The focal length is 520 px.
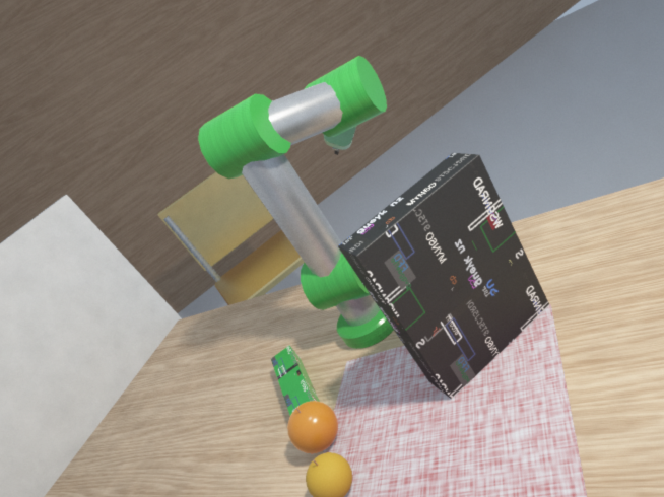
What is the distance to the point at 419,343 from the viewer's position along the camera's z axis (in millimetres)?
673

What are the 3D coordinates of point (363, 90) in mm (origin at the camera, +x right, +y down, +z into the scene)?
(50, -244, 807)

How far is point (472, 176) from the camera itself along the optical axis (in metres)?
0.652

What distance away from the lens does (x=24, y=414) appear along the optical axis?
1152mm

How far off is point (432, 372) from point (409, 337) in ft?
0.245

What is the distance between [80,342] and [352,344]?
0.746 meters

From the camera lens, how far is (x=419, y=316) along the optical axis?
2.178 feet

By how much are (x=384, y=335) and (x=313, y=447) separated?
24.6cm

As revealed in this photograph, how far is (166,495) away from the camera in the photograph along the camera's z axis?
90.4 cm

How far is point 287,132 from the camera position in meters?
0.805

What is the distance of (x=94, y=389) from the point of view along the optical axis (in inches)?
50.67

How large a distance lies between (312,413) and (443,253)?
30.6 cm

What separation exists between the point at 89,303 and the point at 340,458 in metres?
0.914

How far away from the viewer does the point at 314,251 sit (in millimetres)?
860

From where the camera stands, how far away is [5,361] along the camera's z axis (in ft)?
3.776

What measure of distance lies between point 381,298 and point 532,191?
1998 mm

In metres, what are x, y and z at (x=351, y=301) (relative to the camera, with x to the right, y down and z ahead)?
(0.035, 0.093, 0.904)

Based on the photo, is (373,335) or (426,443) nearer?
(426,443)

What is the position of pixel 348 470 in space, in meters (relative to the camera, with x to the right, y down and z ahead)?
(0.023, 0.293, 0.676)
